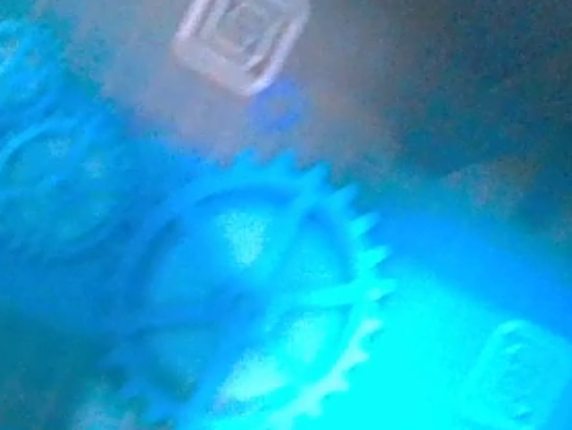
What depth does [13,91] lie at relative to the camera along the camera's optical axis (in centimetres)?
63.6

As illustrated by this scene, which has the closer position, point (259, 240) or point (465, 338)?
point (259, 240)

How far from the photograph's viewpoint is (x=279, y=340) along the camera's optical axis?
76.7 cm

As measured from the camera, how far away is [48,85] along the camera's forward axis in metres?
0.65

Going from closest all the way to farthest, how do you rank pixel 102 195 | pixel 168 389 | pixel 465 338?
pixel 102 195
pixel 168 389
pixel 465 338

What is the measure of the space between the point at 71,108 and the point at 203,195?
13.6 centimetres

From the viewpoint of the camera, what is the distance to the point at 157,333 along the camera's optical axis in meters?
0.72

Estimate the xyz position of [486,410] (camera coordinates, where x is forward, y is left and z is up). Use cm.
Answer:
(87.3, -21.6, -21.2)

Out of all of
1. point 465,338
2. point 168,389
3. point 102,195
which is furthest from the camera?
point 465,338

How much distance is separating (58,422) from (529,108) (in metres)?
0.54

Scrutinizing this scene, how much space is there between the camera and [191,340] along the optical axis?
0.73 meters

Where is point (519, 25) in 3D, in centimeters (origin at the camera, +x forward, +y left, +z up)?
(78.9, -22.0, 17.8)

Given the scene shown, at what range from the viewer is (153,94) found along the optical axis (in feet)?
2.22

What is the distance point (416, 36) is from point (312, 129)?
0.13m

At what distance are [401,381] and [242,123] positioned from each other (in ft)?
1.04

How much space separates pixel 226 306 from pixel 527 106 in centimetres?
35.5

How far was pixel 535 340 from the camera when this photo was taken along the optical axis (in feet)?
2.88

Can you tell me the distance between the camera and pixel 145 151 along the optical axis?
0.68 m

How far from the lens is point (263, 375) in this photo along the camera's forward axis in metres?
0.77

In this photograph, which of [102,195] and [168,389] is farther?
[168,389]

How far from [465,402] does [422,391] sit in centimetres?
5.7

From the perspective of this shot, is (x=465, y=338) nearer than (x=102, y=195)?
No

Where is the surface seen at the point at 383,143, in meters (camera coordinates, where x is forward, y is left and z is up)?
(0.764, -0.089, 0.065)
